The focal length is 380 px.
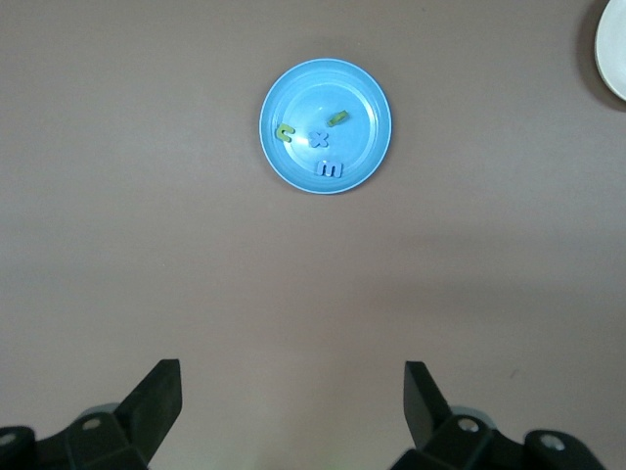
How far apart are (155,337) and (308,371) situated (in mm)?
273

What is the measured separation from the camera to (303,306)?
0.635m

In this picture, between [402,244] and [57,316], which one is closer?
[402,244]

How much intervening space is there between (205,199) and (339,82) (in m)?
0.280

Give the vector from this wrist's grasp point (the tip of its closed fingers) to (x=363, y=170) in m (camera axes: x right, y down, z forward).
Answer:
(0.083, -0.168, 0.422)

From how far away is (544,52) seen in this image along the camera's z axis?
563mm

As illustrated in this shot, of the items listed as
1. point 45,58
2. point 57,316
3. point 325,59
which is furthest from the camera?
point 57,316

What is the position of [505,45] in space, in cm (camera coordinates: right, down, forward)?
(28.4, -29.1, 56.4)

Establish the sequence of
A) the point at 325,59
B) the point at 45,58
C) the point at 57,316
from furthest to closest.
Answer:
the point at 57,316, the point at 45,58, the point at 325,59

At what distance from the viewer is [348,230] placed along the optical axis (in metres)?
0.614

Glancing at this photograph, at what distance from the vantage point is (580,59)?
56.2cm

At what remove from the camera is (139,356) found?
0.662 m

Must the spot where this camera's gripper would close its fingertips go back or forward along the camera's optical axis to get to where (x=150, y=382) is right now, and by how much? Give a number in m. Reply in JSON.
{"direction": "back", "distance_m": 0.035}

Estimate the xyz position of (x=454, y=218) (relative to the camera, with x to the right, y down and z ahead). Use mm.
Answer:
(221, -33, 604)

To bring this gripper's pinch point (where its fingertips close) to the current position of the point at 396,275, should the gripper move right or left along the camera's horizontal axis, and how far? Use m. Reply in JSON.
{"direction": "right", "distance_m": 0.142}

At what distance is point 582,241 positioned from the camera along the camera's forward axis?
1.967ft

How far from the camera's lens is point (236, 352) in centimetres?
65.2

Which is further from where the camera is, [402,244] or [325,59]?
[402,244]

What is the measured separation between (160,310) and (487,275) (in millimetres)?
550

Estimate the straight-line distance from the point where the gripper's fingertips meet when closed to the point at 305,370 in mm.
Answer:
514

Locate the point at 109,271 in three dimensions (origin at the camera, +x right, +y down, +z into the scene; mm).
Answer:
(-353, 55, 642)

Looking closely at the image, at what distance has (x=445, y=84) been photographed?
1.890 feet

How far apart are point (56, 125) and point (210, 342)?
43.7 centimetres

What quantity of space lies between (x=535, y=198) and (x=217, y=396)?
626 millimetres

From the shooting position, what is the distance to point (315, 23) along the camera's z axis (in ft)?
1.878

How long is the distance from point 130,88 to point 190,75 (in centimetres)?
9.9
